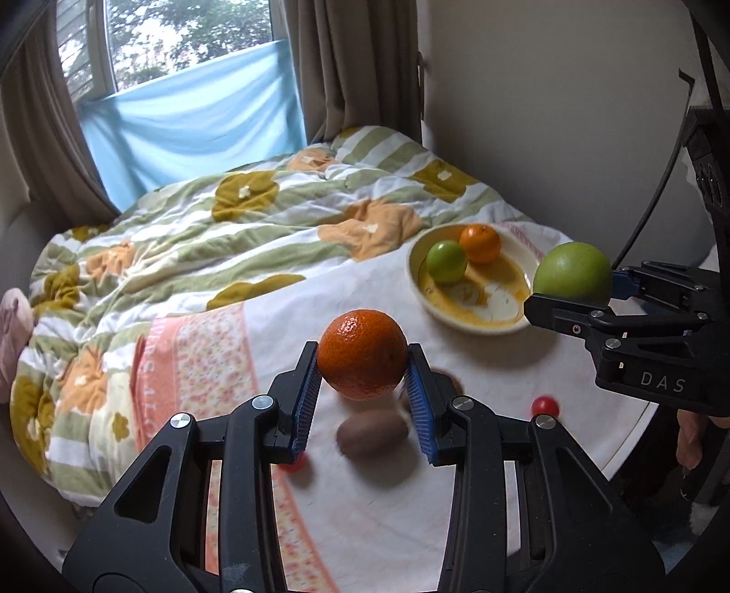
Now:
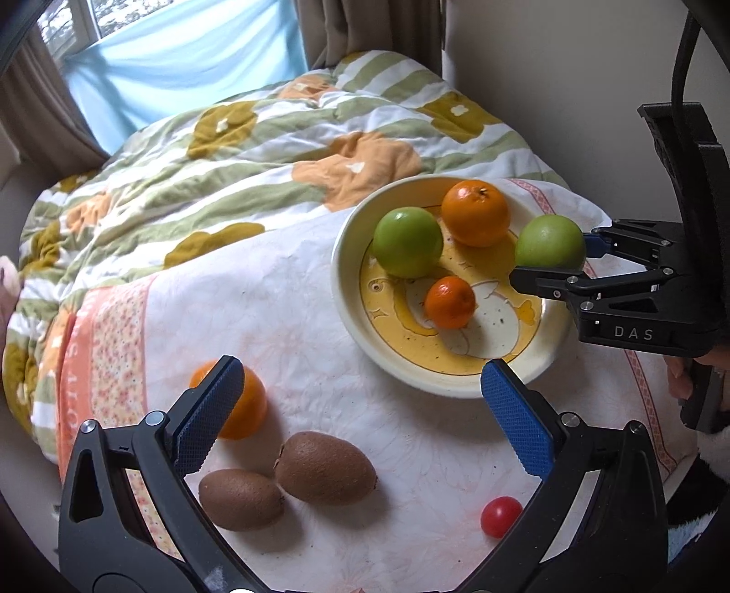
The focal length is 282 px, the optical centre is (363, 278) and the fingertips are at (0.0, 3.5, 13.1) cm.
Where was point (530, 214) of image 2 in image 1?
[512, 240]
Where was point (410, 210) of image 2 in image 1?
[447, 242]
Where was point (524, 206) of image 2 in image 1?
[508, 236]
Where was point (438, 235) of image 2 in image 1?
[464, 256]
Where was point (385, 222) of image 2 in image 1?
[434, 250]
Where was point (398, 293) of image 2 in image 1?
[443, 293]
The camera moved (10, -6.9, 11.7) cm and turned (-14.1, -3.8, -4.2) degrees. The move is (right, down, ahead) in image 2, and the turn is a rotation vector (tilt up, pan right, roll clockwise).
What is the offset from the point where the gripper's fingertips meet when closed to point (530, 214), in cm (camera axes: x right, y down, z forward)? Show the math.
In image 1: (512, 240)
Lens distortion: too large to triangulate
Depth by eye ≈ 22.0 cm
Right of the camera ≈ 15.3 cm
Down from the camera ≈ -5.9 cm
From the fingertips = (right, down, depth) - fingertips = (15.3, -5.9, 22.0) - (0.0, 3.5, 13.1) = (15.3, -9.4, 8.9) cm
Would the fingertips close on that exact spot? no
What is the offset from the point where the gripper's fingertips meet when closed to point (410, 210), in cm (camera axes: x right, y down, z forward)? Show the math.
In image 1: (447, 242)
Lens distortion: too large to triangulate
Depth by eye ≈ 19.5 cm
Right of the camera ≈ 3.3 cm
Down from the camera ≈ -4.9 cm
From the fingertips = (right, down, depth) - fingertips = (3.3, -4.9, 19.5) - (0.0, 3.5, 13.1) = (3.3, -8.4, 6.4) cm
Would the fingertips close on that exact spot? no
